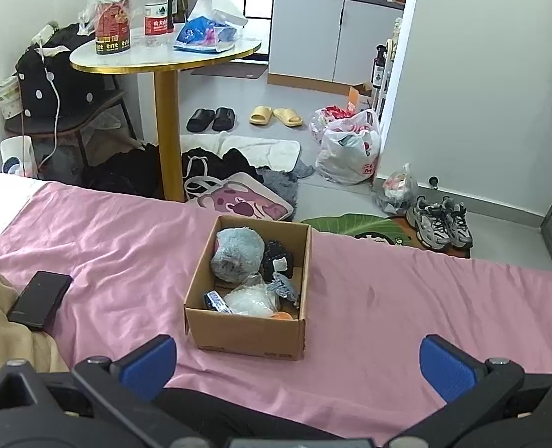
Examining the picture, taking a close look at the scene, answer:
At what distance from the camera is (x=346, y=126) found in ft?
5.29

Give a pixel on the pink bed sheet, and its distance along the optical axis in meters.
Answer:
[403,314], 0.572 meters

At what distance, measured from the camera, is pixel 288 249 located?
618 mm

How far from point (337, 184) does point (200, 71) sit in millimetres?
1889

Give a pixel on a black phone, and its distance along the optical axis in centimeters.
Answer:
[40,294], 52.9 centimeters

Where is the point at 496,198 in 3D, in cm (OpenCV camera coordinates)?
(103.3, -13.5, 153.4)

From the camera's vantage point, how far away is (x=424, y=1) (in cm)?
111.5

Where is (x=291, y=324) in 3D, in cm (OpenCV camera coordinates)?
(1.8, 12.1, 43.8)

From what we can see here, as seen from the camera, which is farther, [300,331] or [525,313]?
[525,313]

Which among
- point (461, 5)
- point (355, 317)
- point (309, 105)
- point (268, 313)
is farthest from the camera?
point (309, 105)

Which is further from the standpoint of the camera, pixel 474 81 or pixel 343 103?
pixel 343 103

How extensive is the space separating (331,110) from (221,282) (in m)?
1.54

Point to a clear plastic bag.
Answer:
[250,301]

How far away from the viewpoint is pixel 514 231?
1.51 metres

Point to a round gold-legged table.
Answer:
(164, 56)

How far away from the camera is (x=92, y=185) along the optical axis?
4.366 feet

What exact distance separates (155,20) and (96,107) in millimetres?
535

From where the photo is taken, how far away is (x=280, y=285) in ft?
1.79

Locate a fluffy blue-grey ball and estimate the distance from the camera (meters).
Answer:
(236, 253), 0.529 meters

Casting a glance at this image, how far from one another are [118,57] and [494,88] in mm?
1332

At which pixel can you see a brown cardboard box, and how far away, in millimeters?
(248, 335), 460 millimeters

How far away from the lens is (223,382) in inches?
17.98

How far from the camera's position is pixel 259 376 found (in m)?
0.47
